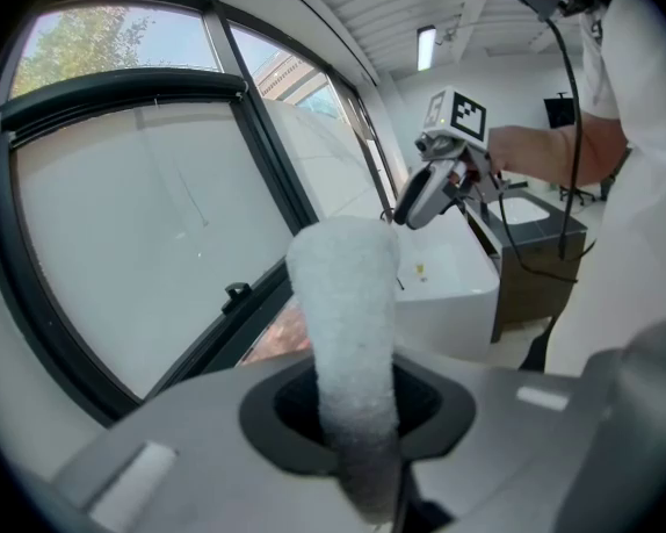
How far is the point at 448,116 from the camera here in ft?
0.489

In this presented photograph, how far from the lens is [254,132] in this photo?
21.93 inches

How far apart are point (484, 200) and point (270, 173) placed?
0.700 metres

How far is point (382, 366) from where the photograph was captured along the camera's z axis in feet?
0.253

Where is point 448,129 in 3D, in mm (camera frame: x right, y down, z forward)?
(142, -170, 156)

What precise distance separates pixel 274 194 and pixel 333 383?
0.724m

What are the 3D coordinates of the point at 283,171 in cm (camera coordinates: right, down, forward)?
(-20.5, -38.7, 64.8)

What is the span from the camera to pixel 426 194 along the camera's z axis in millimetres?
192

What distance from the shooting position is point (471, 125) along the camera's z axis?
0.477ft

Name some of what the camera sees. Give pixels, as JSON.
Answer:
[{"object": "cloth", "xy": [344, 314]}]

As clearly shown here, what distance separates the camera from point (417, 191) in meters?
0.248

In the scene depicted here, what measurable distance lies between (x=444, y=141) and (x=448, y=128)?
0.088 feet

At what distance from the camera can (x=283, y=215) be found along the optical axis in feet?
2.301

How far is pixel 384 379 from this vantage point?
76mm

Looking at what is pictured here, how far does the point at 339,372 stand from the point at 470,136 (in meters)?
0.282
